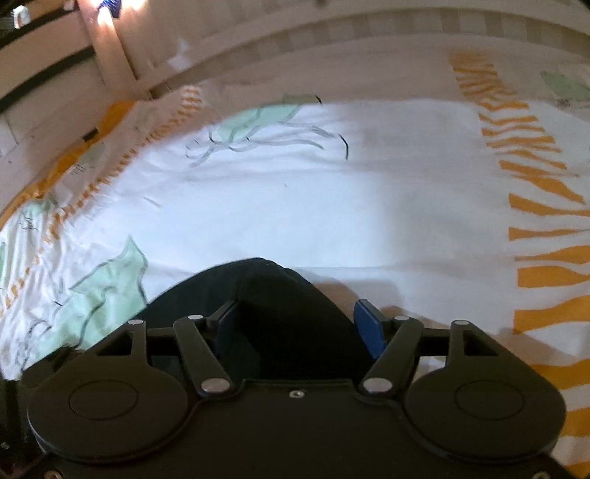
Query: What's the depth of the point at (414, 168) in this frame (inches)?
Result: The point at (414, 168) sits about 8.5 in away.
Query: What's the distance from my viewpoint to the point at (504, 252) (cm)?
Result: The camera is 14.0 cm from the point at (504, 252).
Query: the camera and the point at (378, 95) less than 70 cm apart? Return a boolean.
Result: True
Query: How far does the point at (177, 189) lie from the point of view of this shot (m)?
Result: 0.299 m.
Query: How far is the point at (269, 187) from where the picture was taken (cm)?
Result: Approximately 24.8 cm.
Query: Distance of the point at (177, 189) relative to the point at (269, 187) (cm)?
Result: Roughly 12.8 cm.
